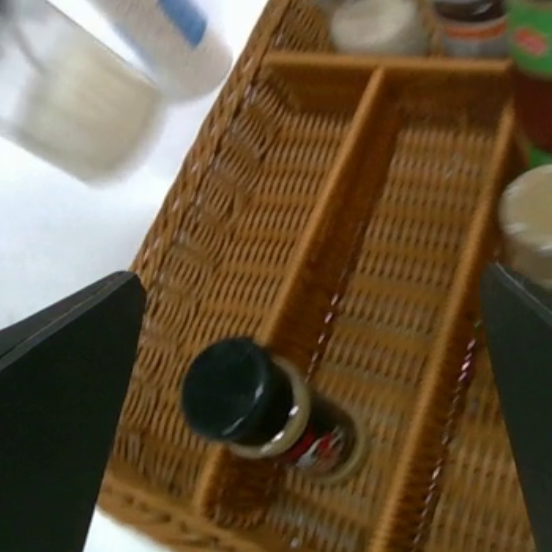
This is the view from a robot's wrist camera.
Q1. Determine whether the black cap at (235, 391) is narrower than 3 cm. True or false?
A1. false

Q2. How far away from the viewer does the black cap at (235, 391) sit (centimetres)? Use a full sentence.
A2. Looking through the camera, the black cap at (235, 391) is about 23.3 cm away.

